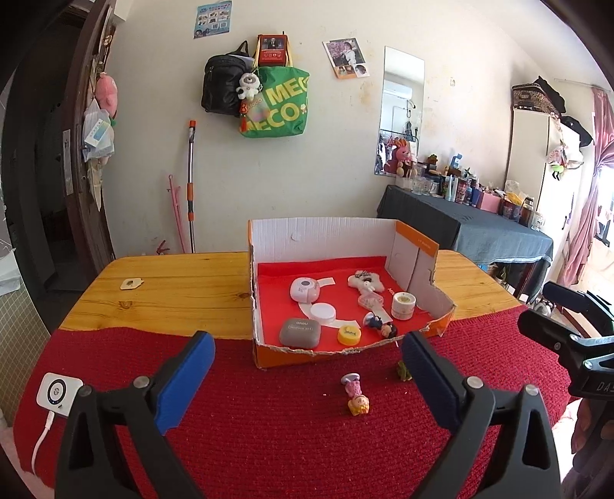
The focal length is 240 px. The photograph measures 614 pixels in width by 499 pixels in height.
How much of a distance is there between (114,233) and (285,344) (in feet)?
5.390

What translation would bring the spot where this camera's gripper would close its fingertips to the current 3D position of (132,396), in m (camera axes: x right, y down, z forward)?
(-0.057, 0.008, -0.078)

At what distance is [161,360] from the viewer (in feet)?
0.799

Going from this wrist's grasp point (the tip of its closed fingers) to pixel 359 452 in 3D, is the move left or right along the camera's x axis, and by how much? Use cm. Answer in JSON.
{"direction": "right", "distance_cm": 5.1}

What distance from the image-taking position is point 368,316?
0.323 m

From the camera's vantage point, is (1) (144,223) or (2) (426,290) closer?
(2) (426,290)

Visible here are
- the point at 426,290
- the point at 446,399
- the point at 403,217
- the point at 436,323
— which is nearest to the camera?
the point at 446,399

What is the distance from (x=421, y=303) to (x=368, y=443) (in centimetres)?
26.1

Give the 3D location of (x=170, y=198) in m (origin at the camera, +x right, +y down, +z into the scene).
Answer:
(-0.814, -0.405, 1.191)

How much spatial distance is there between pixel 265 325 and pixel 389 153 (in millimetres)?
1350

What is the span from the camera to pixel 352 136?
1.191 meters

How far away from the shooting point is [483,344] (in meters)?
0.291

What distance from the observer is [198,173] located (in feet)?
3.791

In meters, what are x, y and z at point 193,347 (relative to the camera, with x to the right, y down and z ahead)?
(-0.048, 0.034, 0.087)

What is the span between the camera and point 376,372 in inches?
10.26

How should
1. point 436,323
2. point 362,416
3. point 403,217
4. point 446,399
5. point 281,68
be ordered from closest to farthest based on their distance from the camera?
point 446,399
point 362,416
point 436,323
point 281,68
point 403,217

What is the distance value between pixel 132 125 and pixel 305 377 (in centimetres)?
155.9

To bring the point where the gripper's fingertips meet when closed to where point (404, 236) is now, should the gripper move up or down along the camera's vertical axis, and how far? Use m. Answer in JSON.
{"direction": "up", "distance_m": 0.092}

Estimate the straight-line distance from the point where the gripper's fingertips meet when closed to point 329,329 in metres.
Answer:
0.200

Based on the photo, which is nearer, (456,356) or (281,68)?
(456,356)

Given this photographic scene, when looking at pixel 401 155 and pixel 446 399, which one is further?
pixel 401 155

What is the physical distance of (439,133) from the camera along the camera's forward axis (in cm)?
121.5

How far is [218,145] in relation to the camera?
1100 millimetres

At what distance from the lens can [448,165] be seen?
4.359ft

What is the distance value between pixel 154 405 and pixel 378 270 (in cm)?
46.3

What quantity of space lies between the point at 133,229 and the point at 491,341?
69.85 inches

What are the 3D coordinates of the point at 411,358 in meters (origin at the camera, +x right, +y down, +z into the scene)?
(0.047, 0.041, 0.093)
